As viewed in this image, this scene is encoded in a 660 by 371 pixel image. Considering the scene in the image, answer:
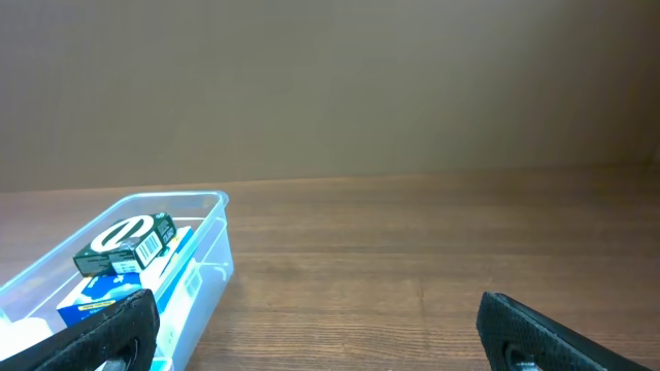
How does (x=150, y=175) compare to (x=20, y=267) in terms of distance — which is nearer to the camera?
(x=20, y=267)

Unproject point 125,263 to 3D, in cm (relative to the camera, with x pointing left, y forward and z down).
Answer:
(18.1, 29.8, 7.1)

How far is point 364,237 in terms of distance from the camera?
450mm

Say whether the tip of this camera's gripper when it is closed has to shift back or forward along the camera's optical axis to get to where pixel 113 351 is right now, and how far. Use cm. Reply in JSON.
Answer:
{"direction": "back", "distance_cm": 2.0}

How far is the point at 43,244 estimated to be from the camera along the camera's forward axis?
49.6 cm

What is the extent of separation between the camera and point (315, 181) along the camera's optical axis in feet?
2.03

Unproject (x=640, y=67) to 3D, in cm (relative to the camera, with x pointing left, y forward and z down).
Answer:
(-47.5, 50.2, -17.7)

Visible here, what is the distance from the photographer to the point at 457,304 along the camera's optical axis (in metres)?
0.33

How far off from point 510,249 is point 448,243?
0.07 meters

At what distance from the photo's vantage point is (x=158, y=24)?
526 millimetres

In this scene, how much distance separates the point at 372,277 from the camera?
14.85 inches

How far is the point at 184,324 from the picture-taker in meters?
0.29

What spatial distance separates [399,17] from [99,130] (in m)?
0.56

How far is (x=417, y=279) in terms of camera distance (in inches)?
14.50

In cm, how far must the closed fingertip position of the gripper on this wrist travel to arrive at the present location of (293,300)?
27.7

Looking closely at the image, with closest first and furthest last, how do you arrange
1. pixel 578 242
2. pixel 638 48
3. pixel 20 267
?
pixel 578 242
pixel 20 267
pixel 638 48

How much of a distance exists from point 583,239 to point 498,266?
0.13 meters

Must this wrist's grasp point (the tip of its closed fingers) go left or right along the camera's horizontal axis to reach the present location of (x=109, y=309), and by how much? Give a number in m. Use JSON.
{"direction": "left", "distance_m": 0.050}

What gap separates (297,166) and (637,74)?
0.56 metres

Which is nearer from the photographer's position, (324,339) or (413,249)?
(324,339)

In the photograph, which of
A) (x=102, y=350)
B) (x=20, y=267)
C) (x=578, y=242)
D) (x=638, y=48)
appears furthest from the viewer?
(x=638, y=48)

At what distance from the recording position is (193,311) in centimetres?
30.5

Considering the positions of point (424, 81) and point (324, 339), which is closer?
point (324, 339)

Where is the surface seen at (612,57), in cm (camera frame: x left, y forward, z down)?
(-42.9, 49.9, -19.1)

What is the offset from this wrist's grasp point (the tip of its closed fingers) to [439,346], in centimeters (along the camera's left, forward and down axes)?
(-9.9, 19.7, 10.8)

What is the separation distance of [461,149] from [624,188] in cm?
24.7

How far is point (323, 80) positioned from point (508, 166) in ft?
1.18
